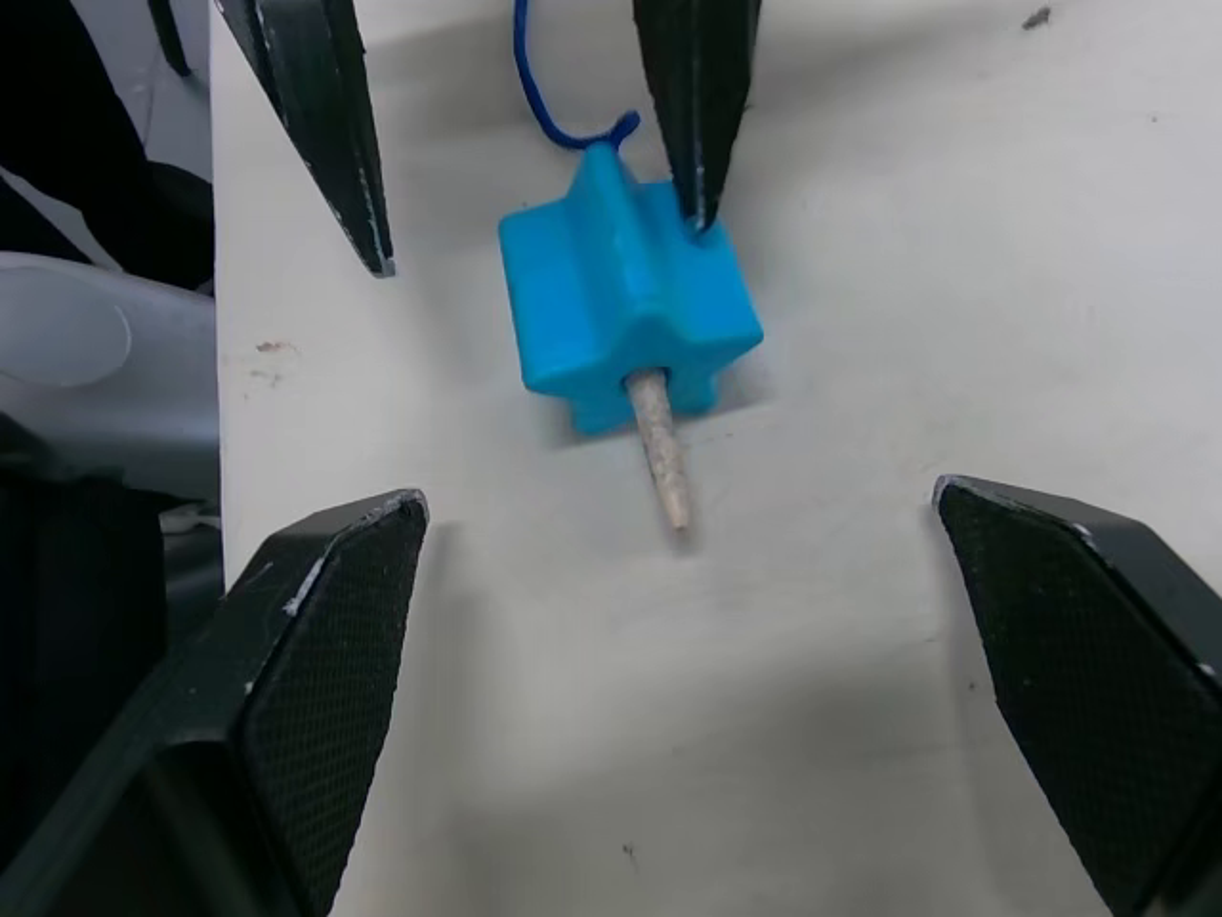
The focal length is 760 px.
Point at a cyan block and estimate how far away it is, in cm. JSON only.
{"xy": [617, 291], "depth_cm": 9.9}
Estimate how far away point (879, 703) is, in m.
0.10
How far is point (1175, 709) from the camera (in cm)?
6.1
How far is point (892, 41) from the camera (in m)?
0.14
